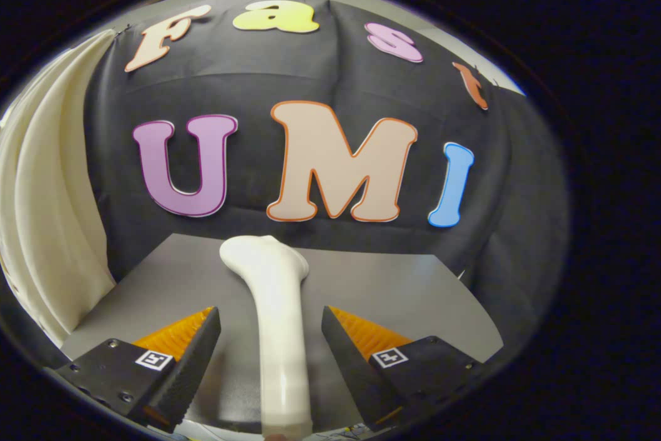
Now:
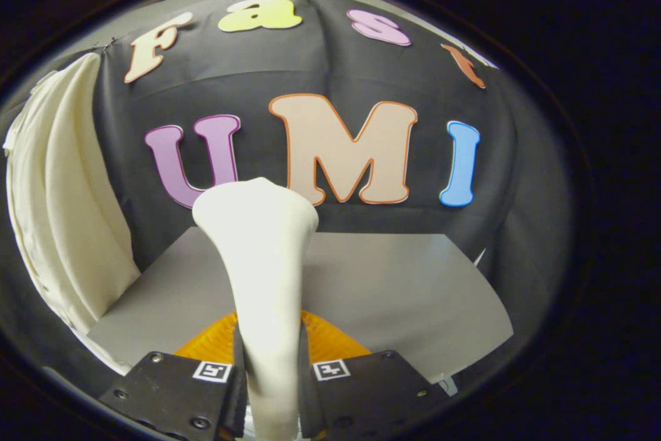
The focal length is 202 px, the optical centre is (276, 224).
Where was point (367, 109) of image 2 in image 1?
[370, 124]
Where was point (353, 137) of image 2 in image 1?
[352, 152]
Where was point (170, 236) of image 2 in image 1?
[150, 242]
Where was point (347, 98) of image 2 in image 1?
[351, 110]
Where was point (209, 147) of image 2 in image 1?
[200, 148]
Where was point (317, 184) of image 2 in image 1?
[310, 198]
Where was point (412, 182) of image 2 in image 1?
[404, 201]
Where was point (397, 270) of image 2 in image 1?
[389, 290]
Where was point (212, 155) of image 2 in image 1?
[202, 157]
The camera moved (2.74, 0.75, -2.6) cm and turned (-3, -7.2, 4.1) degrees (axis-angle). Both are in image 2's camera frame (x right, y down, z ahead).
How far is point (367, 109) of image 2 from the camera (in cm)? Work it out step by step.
Match in image 1: (370, 124)
Lens distortion: too large to triangulate
Depth by eye ≈ 34.3 cm
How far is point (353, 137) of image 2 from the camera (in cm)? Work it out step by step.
Match in image 1: (352, 152)
Lens distortion: too large to triangulate
Depth by eye ≈ 38.3 cm
